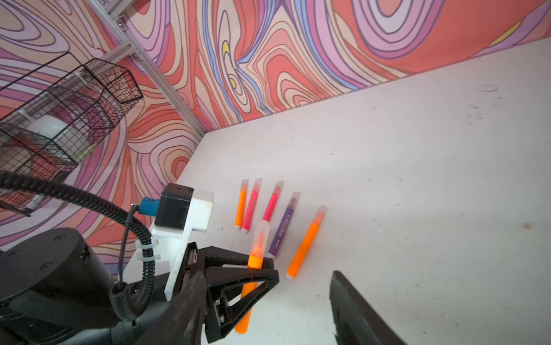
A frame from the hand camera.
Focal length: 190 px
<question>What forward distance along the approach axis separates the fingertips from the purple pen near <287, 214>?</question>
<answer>259 millimeters</answer>
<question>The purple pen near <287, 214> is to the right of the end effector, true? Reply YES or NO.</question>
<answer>YES</answer>
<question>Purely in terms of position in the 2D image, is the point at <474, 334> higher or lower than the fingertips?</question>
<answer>lower</answer>
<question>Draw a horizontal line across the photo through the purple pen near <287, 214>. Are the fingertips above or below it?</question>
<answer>below</answer>
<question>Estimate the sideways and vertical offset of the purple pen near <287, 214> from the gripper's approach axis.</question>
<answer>right 42 millimeters, down 164 millimeters</answer>
